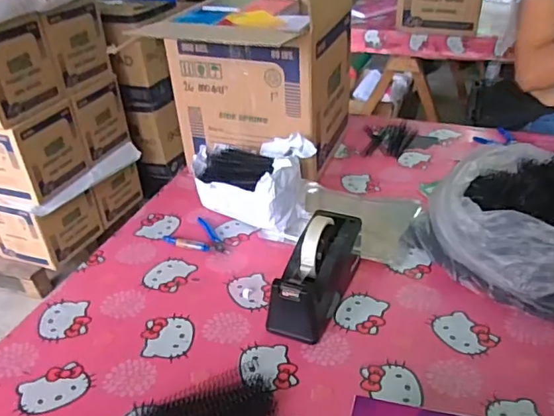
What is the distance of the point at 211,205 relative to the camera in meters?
0.970

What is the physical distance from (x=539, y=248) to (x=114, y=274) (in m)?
0.656

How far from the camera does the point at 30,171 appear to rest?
6.715ft

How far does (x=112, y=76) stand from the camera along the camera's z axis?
2.459 m

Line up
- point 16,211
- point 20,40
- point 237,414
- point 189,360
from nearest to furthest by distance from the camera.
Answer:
point 237,414, point 189,360, point 20,40, point 16,211

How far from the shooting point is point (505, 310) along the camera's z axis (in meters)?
0.723

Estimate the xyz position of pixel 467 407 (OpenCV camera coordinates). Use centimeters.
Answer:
(23.4, 24.4, 58.6)

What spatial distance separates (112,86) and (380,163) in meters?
1.680

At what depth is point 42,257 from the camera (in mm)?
2211

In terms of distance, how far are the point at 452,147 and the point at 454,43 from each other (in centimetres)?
113.2

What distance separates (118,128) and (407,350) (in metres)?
2.117

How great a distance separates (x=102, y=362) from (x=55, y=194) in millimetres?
1643

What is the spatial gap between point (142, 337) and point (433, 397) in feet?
1.335

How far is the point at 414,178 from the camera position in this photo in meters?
1.086

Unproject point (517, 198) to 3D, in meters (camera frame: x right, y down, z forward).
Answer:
(0.360, -0.012, 0.752)

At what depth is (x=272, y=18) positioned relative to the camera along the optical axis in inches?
42.11

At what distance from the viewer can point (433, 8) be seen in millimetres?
2090

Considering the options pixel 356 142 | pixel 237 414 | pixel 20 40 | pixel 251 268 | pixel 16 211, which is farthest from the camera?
pixel 16 211

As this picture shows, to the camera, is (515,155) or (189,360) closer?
(189,360)

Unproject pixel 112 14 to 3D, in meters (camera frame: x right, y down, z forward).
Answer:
(-0.715, -0.831, 2.470)

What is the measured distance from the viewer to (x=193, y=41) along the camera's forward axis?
1.006 metres

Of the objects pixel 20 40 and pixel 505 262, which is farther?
pixel 20 40

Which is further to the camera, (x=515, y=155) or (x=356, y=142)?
(x=356, y=142)
